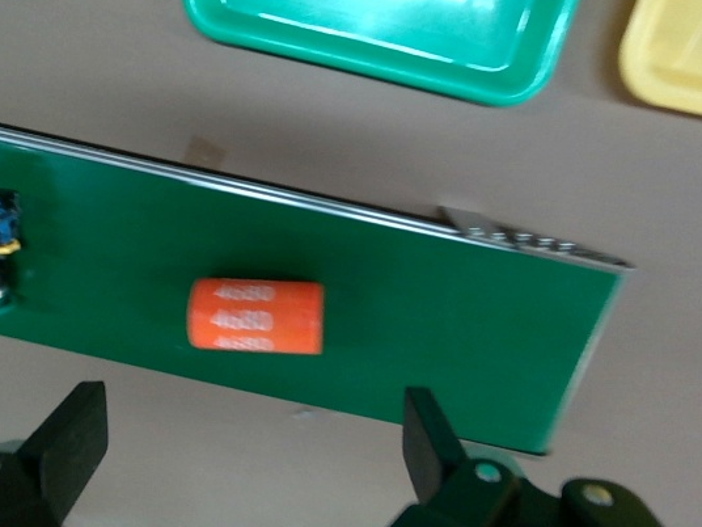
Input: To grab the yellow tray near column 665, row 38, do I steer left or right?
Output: Right.
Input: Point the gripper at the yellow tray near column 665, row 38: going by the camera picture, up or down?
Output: Up.
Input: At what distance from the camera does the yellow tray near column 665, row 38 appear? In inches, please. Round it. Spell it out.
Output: Thirteen inches.
